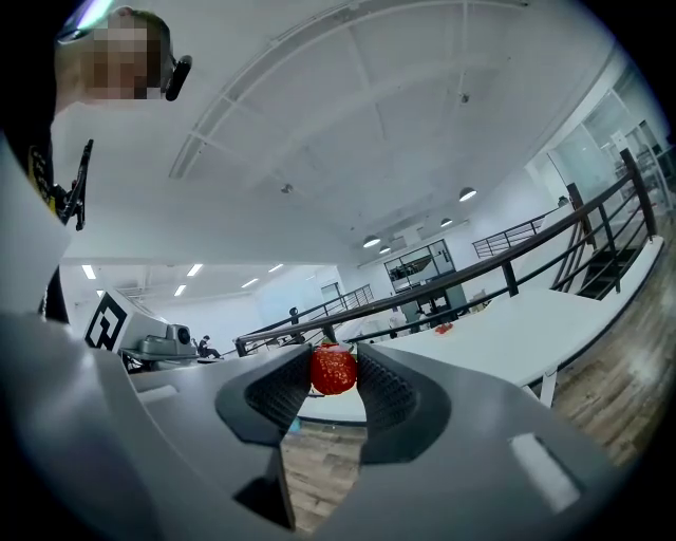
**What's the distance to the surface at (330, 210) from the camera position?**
Around 4377 millimeters.

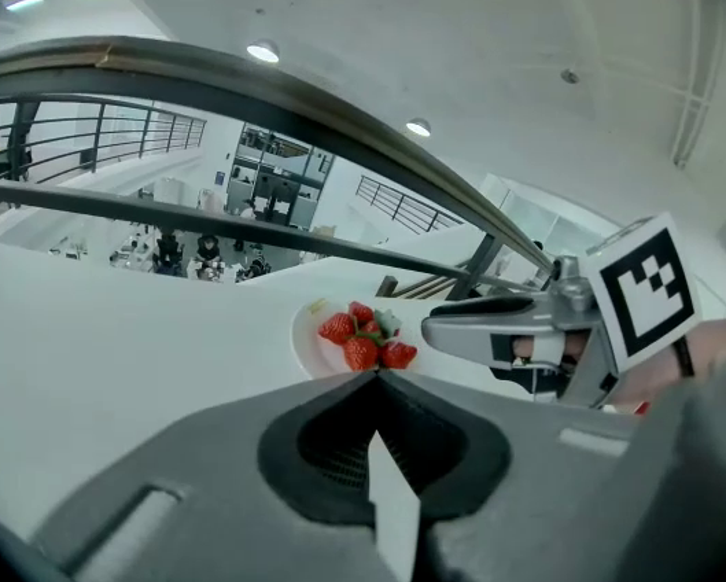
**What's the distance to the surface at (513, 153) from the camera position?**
Around 2777 millimeters.

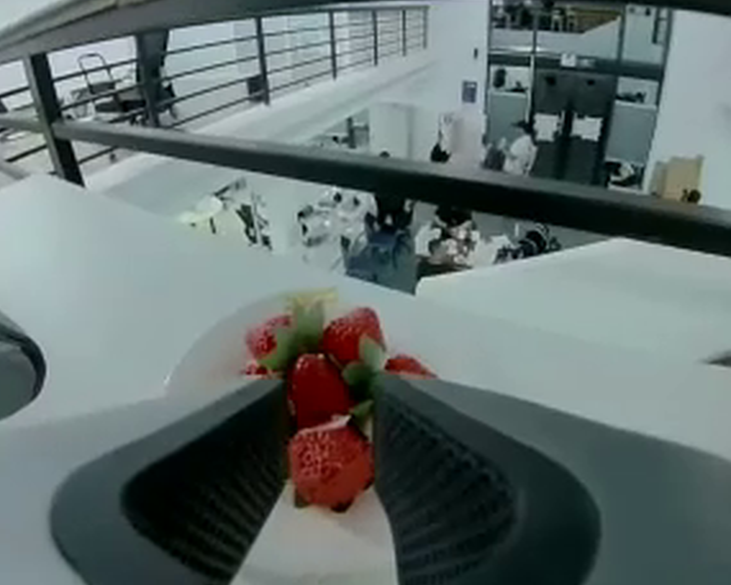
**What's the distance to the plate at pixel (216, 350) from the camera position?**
Around 217 millimeters.

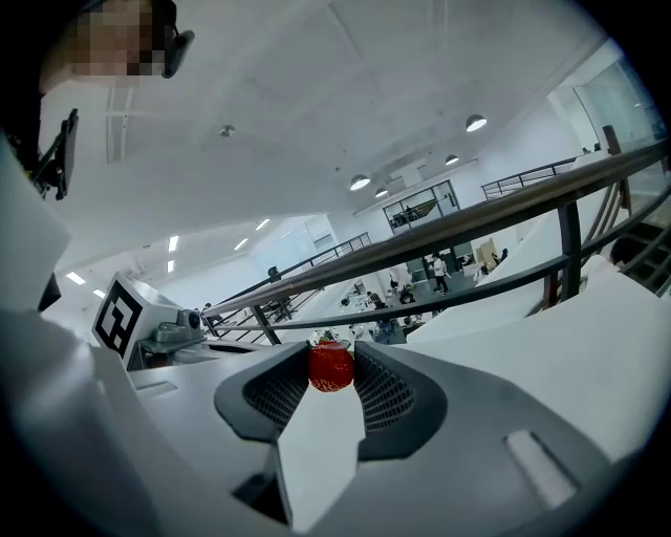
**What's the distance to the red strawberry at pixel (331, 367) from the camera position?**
Around 98 millimeters.

